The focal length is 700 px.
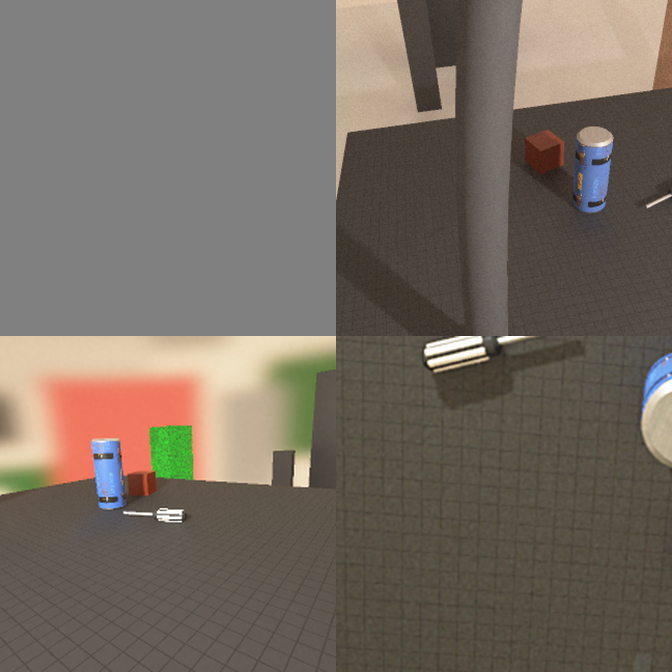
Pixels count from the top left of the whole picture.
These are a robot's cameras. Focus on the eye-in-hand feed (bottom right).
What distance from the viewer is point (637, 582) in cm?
54.7

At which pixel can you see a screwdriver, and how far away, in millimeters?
(477, 346), 497 millimeters

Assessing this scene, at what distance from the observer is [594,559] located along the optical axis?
54.8cm

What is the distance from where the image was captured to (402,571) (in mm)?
582

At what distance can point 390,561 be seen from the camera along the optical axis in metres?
0.581
